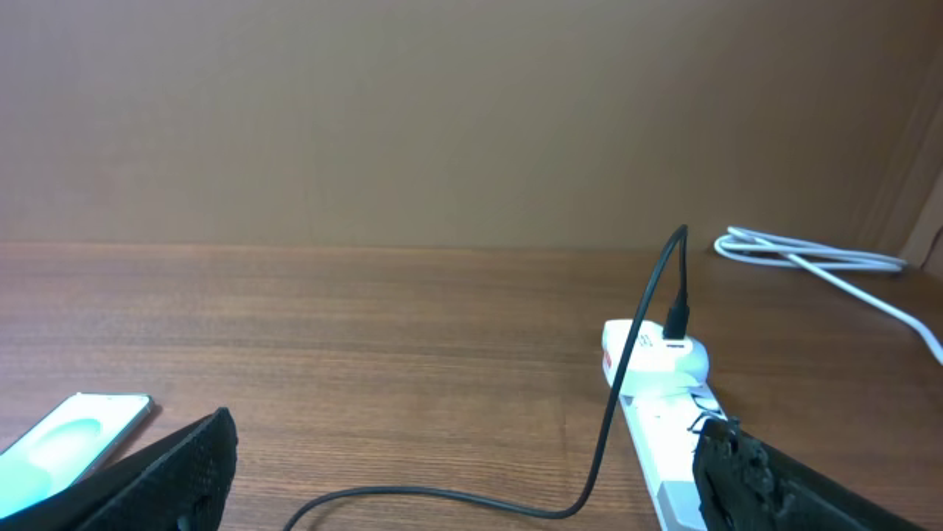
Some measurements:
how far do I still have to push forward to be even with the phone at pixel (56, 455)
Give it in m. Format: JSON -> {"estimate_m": 0.160}
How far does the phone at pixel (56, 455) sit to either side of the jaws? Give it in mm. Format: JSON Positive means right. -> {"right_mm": -273}
